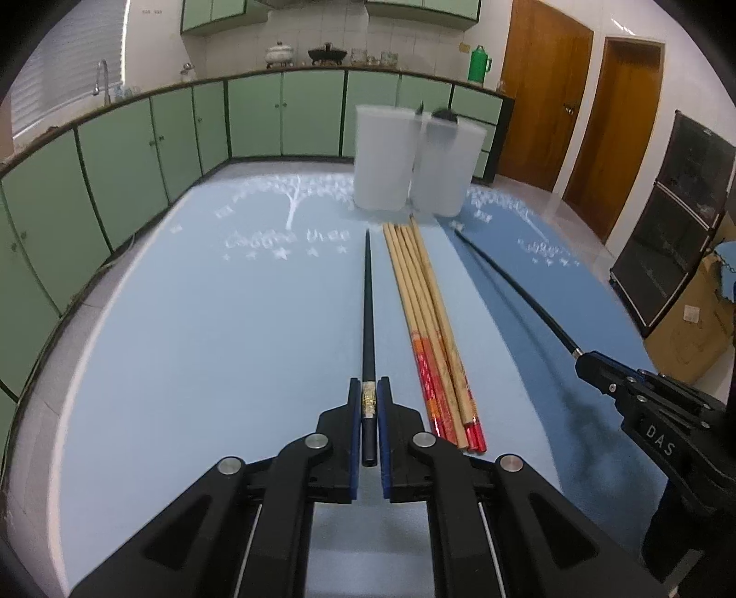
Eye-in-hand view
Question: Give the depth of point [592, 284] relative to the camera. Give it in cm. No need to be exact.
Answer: ~28 cm.

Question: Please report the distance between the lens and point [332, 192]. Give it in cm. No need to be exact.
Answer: ~35 cm.

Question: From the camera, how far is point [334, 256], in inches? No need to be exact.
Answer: ~10 in.

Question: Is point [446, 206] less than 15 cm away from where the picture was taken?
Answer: No.

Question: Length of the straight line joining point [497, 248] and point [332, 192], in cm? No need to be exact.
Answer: ~22 cm.

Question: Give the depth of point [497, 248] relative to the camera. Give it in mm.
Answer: ~302 mm.

